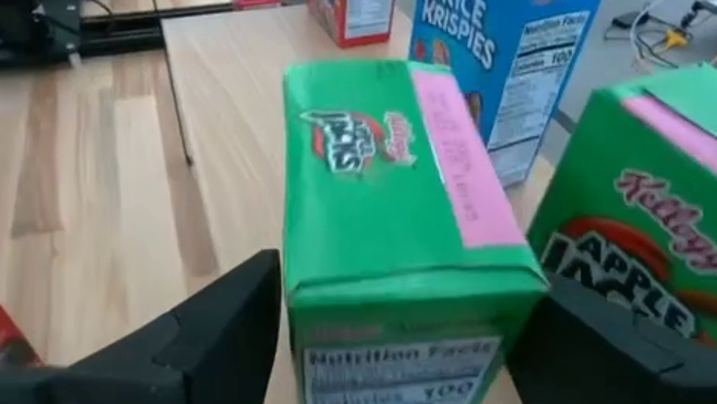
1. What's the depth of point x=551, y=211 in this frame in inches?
around 6.0 inches
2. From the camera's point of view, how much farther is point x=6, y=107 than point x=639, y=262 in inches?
around 15.6 inches
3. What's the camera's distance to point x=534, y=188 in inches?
around 11.0 inches
